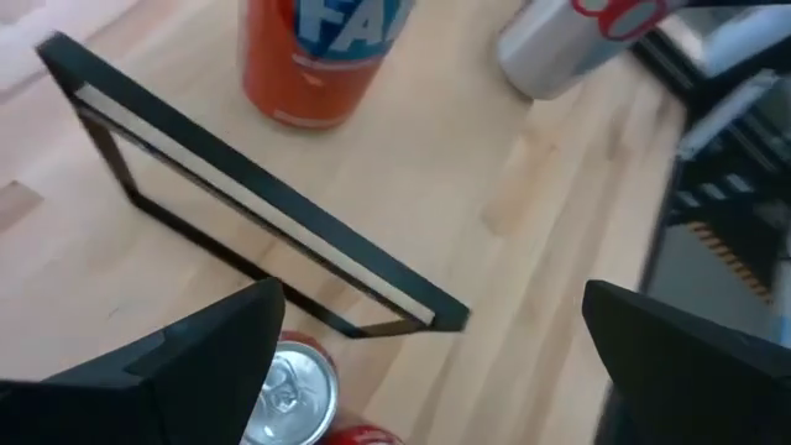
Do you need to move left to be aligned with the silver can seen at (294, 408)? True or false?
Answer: true
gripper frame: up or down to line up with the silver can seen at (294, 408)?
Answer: down
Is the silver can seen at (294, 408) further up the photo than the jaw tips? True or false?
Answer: false
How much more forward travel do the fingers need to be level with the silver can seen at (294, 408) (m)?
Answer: 0.057m
